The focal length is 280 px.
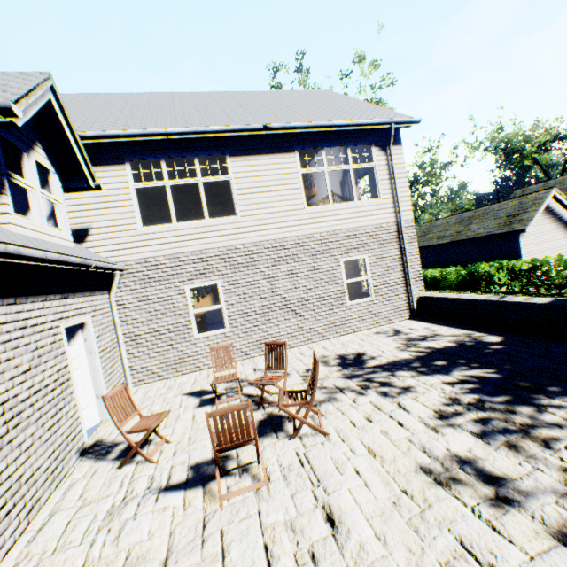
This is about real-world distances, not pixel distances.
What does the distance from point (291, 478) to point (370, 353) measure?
4470 mm

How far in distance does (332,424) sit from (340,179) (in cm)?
1257

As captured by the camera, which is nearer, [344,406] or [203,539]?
[203,539]

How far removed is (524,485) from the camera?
9.23 feet

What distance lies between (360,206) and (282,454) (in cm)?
809

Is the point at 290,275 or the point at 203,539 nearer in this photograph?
the point at 203,539

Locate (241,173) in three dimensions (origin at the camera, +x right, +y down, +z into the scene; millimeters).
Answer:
(-1293, -3389, 8711)

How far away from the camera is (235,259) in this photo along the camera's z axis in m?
8.66

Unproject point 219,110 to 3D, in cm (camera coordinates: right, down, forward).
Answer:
(-231, -622, 1018)

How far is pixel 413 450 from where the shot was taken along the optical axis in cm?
358

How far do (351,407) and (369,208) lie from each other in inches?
278

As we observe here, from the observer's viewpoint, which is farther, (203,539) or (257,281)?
(257,281)

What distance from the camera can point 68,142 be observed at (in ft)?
19.9

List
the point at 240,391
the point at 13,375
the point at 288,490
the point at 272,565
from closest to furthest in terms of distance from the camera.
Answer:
the point at 272,565 < the point at 288,490 < the point at 13,375 < the point at 240,391

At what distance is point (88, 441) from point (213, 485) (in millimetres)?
3042

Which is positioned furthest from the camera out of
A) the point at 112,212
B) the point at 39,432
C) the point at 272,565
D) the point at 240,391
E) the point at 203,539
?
the point at 112,212

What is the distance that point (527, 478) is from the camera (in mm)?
2889

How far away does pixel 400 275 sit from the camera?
33.2 feet

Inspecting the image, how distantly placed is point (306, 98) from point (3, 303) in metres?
13.3

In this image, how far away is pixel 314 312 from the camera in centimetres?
931

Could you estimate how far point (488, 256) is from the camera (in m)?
20.2

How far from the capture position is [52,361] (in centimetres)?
452

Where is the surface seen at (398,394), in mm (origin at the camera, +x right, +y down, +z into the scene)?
(2031, 1969, 5020)
